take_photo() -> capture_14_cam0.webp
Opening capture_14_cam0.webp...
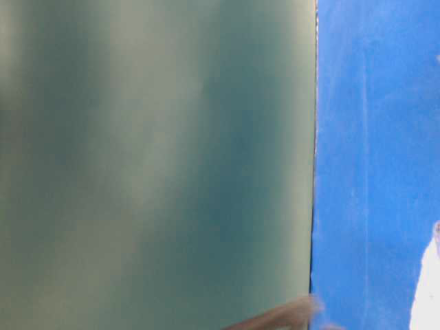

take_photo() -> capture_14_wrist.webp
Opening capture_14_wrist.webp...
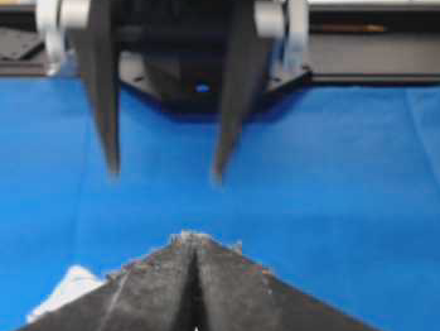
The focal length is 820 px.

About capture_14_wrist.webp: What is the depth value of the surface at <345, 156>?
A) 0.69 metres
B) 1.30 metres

A

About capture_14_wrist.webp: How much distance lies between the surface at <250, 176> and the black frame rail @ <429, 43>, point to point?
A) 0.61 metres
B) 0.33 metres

B

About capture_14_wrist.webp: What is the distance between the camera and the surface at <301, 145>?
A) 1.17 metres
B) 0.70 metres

B

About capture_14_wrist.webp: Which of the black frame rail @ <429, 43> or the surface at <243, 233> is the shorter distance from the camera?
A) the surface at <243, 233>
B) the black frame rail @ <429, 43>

A

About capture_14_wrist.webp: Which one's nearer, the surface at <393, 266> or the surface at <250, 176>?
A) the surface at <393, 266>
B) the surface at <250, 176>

A

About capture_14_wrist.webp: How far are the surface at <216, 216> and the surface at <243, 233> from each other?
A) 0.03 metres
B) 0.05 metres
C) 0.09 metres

A

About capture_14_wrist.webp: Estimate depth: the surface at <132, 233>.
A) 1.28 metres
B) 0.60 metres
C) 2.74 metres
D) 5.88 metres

B

